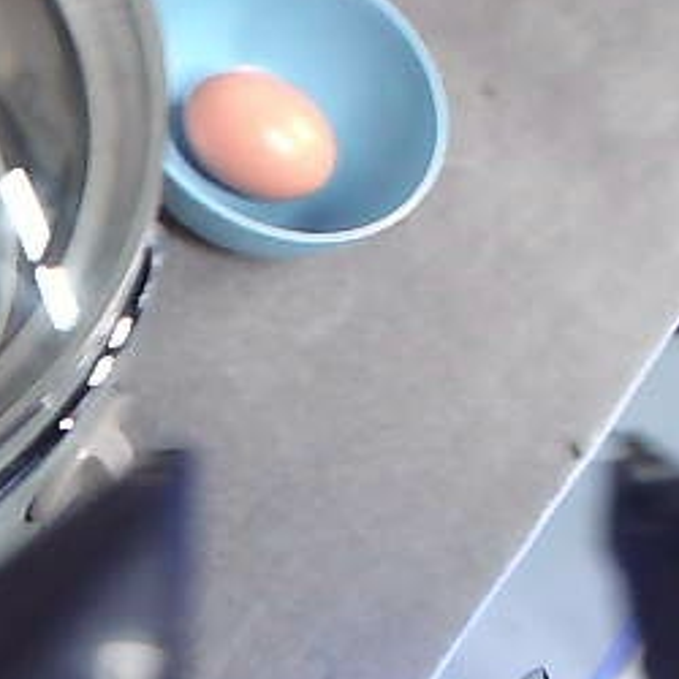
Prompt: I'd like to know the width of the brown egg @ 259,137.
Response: 5.9 cm.

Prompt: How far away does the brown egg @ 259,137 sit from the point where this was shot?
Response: 44.4 cm.

